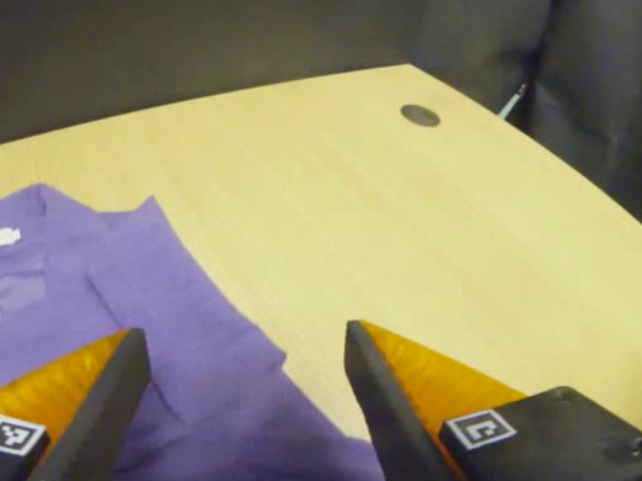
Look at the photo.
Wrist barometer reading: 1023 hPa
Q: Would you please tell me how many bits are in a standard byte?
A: Eight bits
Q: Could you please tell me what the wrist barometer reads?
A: 1023 hPa
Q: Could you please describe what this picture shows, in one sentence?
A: A gripper with black and orange fingers is held over a light wooden table with a crumpled purple piece of fabric lying on its left side.
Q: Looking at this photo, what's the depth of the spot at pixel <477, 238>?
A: In this image, the depth of the spot at pixel <477, 238> is roughly 33.4 cm.
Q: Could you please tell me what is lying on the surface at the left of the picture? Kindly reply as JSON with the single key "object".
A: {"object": "purple fabric"}
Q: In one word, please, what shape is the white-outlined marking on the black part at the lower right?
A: Square
